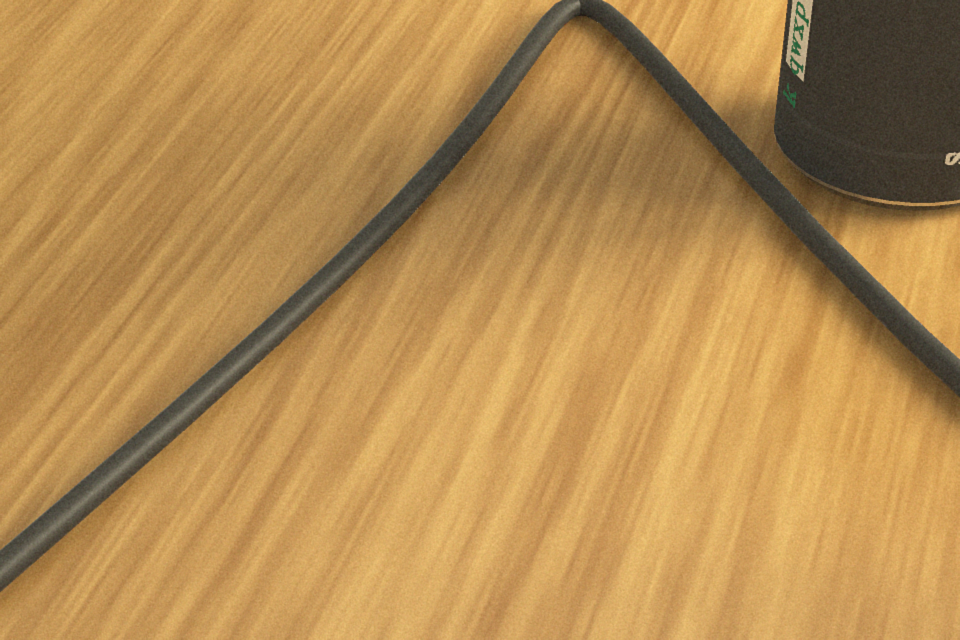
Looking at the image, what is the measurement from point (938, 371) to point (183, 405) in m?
0.170

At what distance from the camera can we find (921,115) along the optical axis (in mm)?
524

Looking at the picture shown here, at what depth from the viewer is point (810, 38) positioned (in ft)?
1.743

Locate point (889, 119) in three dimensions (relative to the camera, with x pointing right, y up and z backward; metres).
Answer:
(0.101, 0.050, -0.526)

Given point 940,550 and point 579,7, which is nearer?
point 940,550

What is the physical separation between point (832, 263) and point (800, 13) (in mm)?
65

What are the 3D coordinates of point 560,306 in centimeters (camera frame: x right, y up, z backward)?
(1.9, 0.3, -50.9)

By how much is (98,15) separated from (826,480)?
0.280 meters

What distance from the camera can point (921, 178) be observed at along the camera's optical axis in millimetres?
535

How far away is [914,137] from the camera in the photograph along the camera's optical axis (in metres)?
0.528

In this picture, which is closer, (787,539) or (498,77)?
(787,539)

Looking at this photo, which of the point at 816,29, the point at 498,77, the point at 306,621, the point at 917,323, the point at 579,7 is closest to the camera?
the point at 306,621

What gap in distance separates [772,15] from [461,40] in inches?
3.70

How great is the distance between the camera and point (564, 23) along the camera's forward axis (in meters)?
0.619

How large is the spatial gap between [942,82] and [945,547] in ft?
0.432

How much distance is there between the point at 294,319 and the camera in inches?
19.48

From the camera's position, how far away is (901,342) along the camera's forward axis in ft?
1.627

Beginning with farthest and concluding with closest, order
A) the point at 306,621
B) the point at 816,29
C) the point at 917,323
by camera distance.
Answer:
the point at 816,29 → the point at 917,323 → the point at 306,621

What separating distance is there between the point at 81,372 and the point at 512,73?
16.4cm

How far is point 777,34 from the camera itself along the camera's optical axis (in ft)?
2.038

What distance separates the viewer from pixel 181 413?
0.464 m

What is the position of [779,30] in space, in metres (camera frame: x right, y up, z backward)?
(0.088, 0.085, -0.623)

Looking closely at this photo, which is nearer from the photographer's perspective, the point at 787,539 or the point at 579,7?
the point at 787,539
